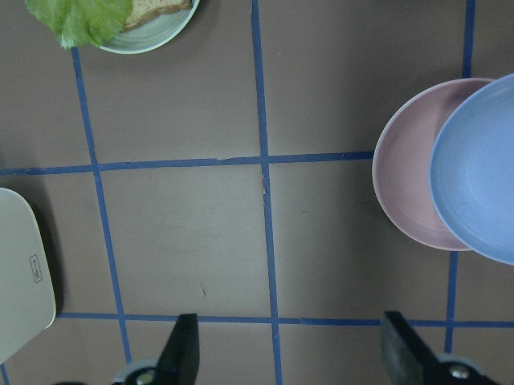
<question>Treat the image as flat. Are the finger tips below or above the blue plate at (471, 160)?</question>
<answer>Below</answer>
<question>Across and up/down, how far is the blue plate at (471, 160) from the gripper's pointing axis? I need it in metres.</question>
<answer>Right by 0.24 m and up by 0.06 m</answer>
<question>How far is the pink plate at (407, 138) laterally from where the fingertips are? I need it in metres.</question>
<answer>Right by 0.16 m</answer>
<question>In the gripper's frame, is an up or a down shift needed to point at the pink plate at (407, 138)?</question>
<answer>Up</answer>
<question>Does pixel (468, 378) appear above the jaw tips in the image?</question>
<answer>No</answer>
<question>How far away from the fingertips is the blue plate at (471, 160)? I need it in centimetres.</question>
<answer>39 cm</answer>
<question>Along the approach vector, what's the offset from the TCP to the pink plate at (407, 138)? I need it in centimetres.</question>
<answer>30 cm</answer>
